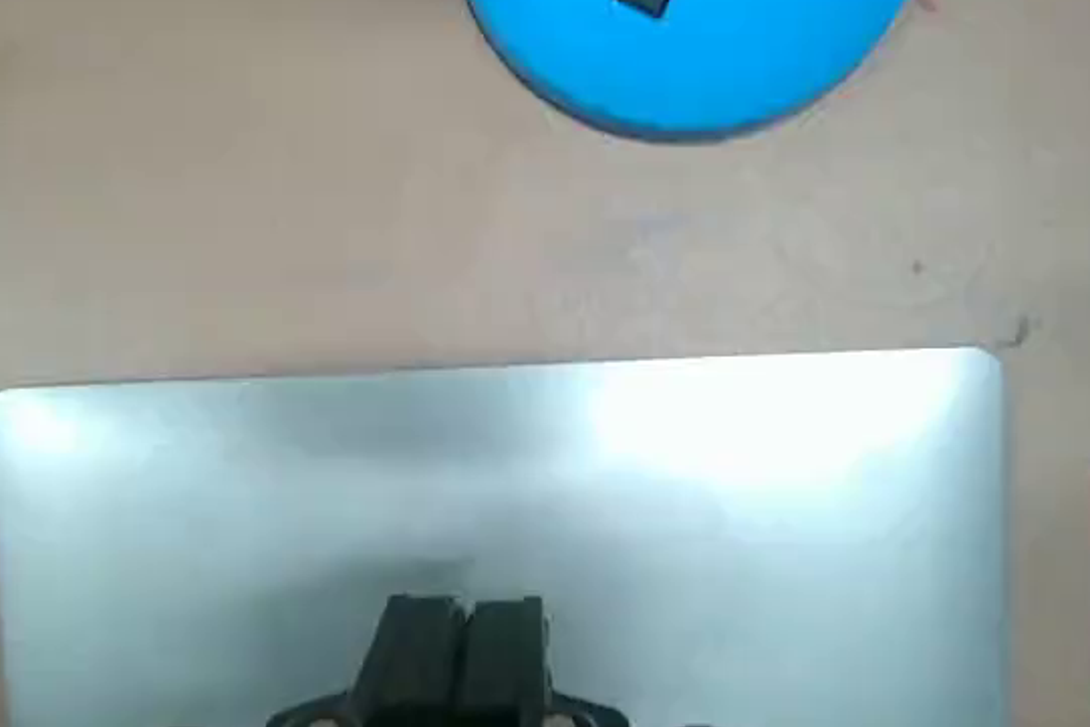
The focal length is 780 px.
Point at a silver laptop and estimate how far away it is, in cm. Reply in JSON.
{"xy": [756, 540], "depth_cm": 23.4}
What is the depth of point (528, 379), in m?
0.233
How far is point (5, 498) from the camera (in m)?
0.239
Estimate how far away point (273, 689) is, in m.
0.240
